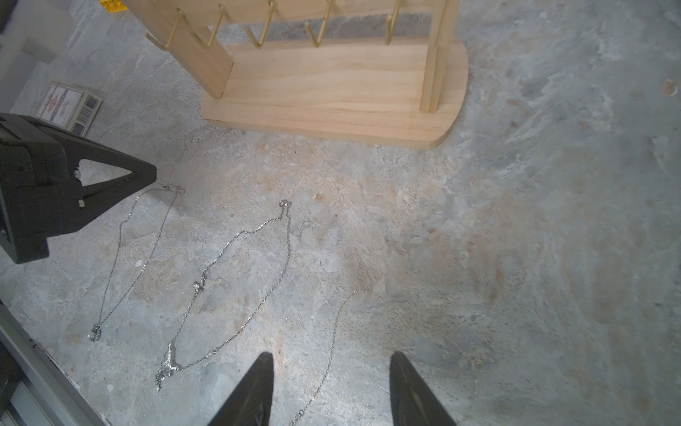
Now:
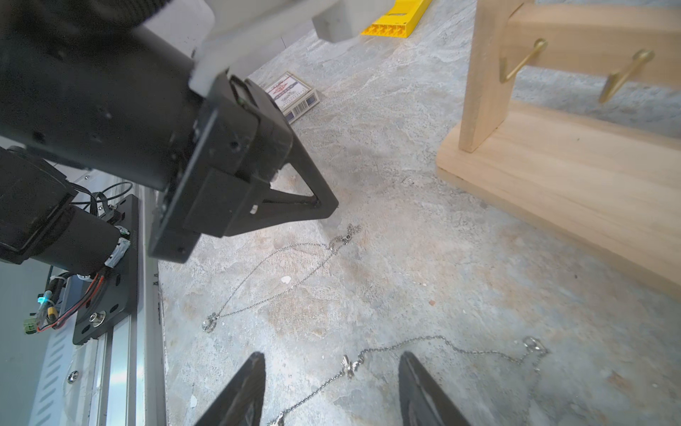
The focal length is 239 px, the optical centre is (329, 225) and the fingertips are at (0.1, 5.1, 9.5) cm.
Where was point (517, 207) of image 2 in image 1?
[256, 125]
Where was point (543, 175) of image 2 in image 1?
[261, 95]
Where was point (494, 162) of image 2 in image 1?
[235, 98]
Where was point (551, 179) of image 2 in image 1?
[265, 96]
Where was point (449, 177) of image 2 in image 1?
[215, 122]
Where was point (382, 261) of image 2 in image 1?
[197, 207]
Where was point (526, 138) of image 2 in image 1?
[247, 71]
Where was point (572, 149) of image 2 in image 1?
[272, 69]
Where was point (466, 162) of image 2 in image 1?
[219, 107]
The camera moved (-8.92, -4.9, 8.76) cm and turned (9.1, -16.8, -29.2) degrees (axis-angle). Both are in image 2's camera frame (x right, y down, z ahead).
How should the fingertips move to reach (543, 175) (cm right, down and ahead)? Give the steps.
Match in image 1: (261, 95)
Lens distortion: small
Corrected for the turn = (261, 95) rotated by (-9.1, 16.8, 29.2) degrees = (389, 141)
Parallax in x = 389 − 543 = -154 px
Pixels from centre = 389 − 329 = 60 px
Depth = (focal length × move right − pixels from centre × move ahead) ÷ parallax = (239 × (-8.92) − 60 × 8.76) ÷ (-154) = (-2131.88 − 525.6) ÷ (-154) = -2657.48 ÷ (-154) = 17.3 cm
Right of the camera ≈ 15.6 cm
Down from the camera ≈ -3.4 cm
From the fingertips = (right, down, depth) − fingertips = (15.6, -3.4, 17.3) − (0.1, 5.1, 9.5) = (15.5, -8.5, 7.8) cm
Is that point where the fingertips would close? no
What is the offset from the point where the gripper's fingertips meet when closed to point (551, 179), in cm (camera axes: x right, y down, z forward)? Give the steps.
Match in image 1: (265, 96)
Lens distortion: small
Corrected for the turn = (265, 96) rotated by (-9.1, 16.8, 29.2) degrees = (392, 143)
Parallax in x = 392 − 551 = -159 px
Pixels from centre = 392 − 329 = 63 px
Depth = (focal length × move right − pixels from centre × move ahead) ÷ parallax = (239 × (-8.92) − 63 × 8.76) ÷ (-159) = (-2131.88 − 551.88) ÷ (-159) = -2683.76 ÷ (-159) = 16.9 cm
Right of the camera ≈ 15.7 cm
Down from the camera ≈ -3.0 cm
From the fingertips = (right, down, depth) − fingertips = (15.7, -3.0, 16.9) − (0.1, 5.1, 9.5) = (15.6, -8.1, 7.4) cm
Is that point where the fingertips would close? no
